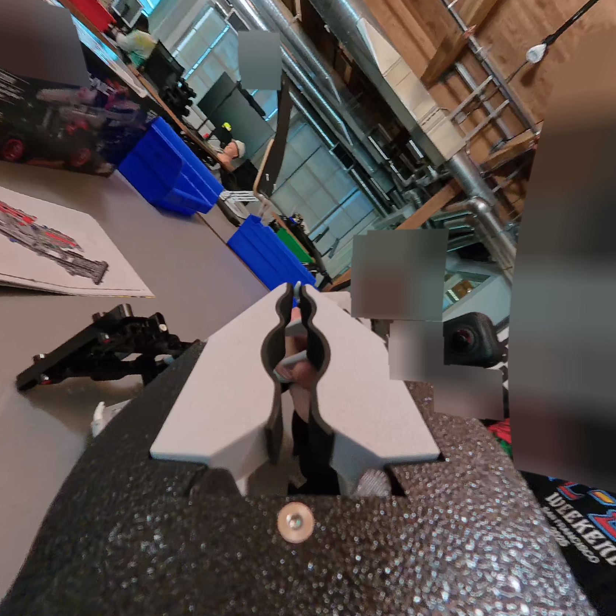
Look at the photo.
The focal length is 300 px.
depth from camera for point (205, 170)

about 70.9 cm

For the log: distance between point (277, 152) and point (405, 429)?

about 150.6 cm

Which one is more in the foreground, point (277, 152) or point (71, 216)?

point (71, 216)

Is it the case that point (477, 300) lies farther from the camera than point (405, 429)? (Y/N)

Y

